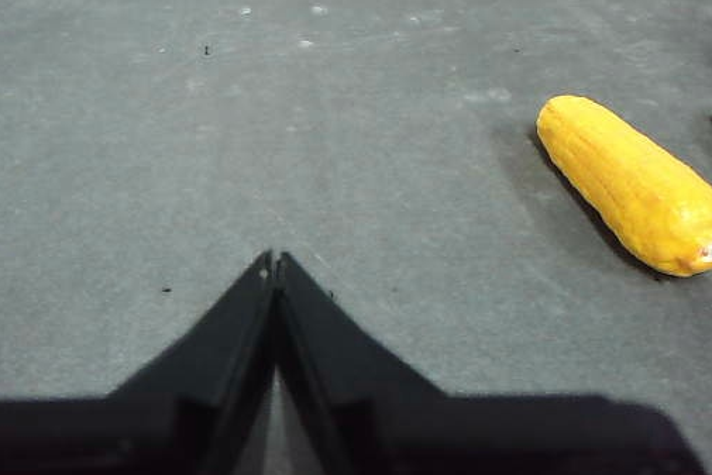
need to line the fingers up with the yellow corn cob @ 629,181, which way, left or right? Right
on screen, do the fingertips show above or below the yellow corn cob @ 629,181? Below
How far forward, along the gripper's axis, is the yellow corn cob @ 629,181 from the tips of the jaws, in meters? Approximately 0.15 meters
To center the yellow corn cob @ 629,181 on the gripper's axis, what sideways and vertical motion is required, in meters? Right 0.16 meters, then down 0.05 meters
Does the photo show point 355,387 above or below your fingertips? Below
